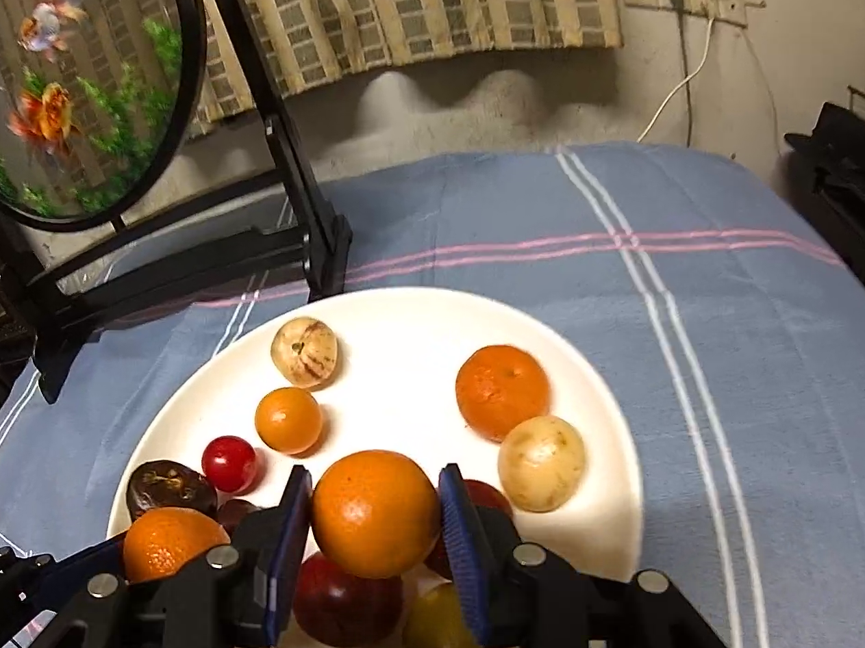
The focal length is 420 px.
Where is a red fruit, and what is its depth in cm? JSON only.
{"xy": [229, 462], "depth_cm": 19.9}
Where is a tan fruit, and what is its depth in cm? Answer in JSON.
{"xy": [305, 347], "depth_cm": 23.6}
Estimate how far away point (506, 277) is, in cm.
26.1
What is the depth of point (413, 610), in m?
0.125
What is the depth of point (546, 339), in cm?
19.2
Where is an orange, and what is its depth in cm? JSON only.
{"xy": [374, 505], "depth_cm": 10.4}
